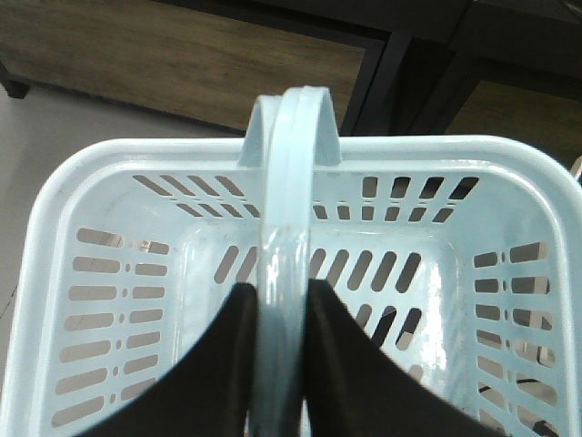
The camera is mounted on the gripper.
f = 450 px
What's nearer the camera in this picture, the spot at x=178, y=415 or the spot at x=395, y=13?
The spot at x=178, y=415
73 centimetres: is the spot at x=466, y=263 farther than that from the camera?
No
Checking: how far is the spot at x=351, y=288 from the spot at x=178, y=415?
Approximately 28.8 centimetres
